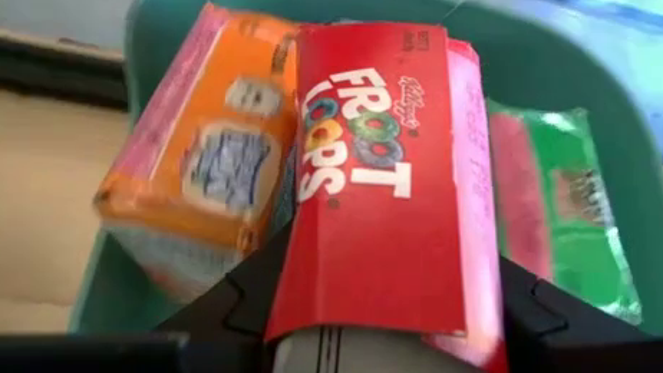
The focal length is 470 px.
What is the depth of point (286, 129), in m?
0.113
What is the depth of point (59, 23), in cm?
116.3
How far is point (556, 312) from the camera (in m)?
0.064
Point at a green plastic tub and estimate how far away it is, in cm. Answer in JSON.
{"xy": [544, 76], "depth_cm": 18.2}
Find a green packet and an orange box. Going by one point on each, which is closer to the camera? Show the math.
Green packet: at (556, 227), depth ~ 12.7 cm
Orange box: at (187, 194), depth ~ 10.0 cm
Depths: 10.0 < 12.7
Answer: orange box
